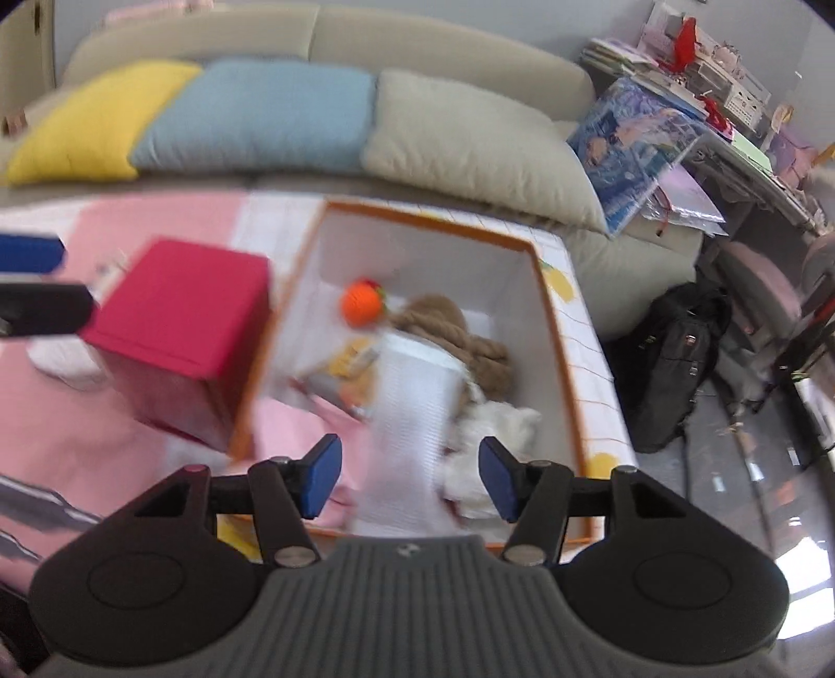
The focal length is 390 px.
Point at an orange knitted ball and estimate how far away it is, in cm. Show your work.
Position in the image: (361, 308)
Endpoints: (353, 282), (371, 326)
Size in pixels = √((371 − 353)² + (326 − 282)²) = 48 px
True size ≈ 4.8 cm
Depth = focal length × true size / size in pixels = 390 × 4.8 / 48 = 39.0 cm
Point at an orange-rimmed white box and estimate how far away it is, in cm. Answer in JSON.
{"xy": [515, 291], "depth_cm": 39.5}
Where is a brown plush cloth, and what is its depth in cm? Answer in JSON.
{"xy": [460, 334], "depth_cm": 35.6}
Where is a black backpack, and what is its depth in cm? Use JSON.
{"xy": [674, 365], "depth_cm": 72.2}
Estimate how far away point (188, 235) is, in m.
0.443
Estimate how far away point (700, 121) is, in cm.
70.5
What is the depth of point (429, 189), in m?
0.610
